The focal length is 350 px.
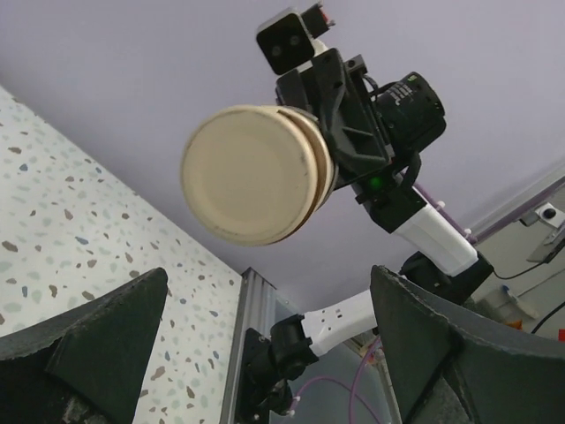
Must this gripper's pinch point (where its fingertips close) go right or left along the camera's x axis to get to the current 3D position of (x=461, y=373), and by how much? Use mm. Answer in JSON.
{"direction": "right", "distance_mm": 45}

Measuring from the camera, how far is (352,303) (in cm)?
58.1

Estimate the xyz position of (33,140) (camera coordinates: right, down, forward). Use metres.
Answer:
(-0.458, -0.133, 0.611)

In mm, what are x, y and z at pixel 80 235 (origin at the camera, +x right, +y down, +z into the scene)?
(-340, 34, 559)

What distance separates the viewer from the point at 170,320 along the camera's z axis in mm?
589

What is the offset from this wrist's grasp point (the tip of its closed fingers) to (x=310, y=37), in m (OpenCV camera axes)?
(0.027, -0.175, 0.142)

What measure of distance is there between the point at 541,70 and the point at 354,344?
2.780 feet

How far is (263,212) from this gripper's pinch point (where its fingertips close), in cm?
2.6

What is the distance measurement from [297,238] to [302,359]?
1.097 feet

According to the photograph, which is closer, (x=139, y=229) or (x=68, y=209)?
(x=68, y=209)

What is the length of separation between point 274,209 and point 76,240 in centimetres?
51.7

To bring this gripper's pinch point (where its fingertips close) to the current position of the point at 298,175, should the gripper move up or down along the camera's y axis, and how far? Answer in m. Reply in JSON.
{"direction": "up", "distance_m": 0.041}

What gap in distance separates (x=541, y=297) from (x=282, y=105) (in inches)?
104.60

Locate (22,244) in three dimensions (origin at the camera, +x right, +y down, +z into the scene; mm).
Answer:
(-370, 41, 474)

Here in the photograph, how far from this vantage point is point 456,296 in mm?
517

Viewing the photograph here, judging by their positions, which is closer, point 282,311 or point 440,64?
point 440,64

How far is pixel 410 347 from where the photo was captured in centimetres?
10.1

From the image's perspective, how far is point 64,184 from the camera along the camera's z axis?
23.78 inches

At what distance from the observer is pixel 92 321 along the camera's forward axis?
0.09 metres

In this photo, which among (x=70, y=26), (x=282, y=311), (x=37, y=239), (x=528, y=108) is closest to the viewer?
(x=37, y=239)

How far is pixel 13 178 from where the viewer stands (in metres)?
0.53

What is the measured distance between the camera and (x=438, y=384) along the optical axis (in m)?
0.08

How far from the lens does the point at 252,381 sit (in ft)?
2.01

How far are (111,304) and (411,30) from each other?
2.316ft

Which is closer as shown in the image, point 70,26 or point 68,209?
point 68,209

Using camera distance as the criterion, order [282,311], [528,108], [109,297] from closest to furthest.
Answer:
[109,297] < [528,108] < [282,311]

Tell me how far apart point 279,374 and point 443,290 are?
311 mm
